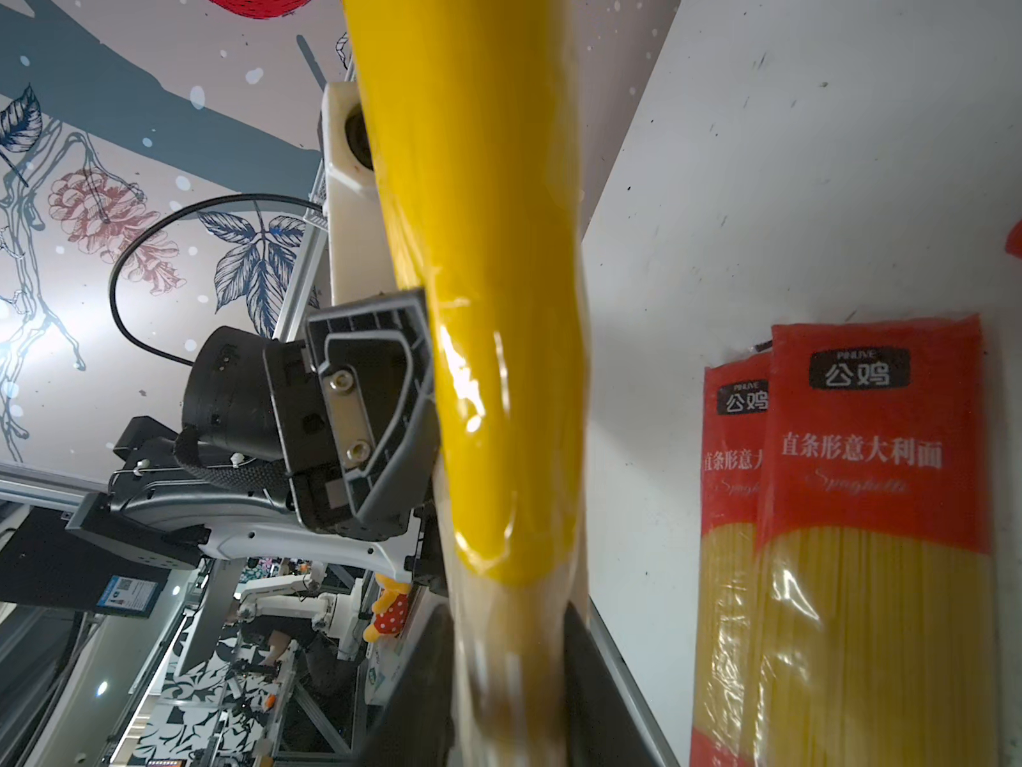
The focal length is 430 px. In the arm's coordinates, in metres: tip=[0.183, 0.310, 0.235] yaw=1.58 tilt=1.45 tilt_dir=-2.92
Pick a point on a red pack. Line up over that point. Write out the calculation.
Red pack: pixel (736, 385)
Spot straight below the gripper: (985, 737)
Error right in the picture ~ -0.001 m
Error up in the picture ~ 0.176 m
Picture right, in the arm's axes = (cos(yaw), sin(yaw)) = (cos(1.58), sin(1.58)) = (-0.009, 1.000)
Picture up, in the arm's axes = (-sin(yaw), cos(yaw)) = (-1.000, -0.009)
Move = error right * picture right + error up * picture up = -0.001 * (-0.009, 1.000) + 0.176 * (-1.000, -0.009) = (-0.176, -0.003) m
Target = tip + move = (0.183, 0.310) + (-0.176, -0.003) = (0.007, 0.307) m
Length of the move = sqrt((-0.176)**2 + (-0.003)**2) = 0.176 m
Lined up before the move (within 0.02 m)? 0.176 >= 0.02, so no
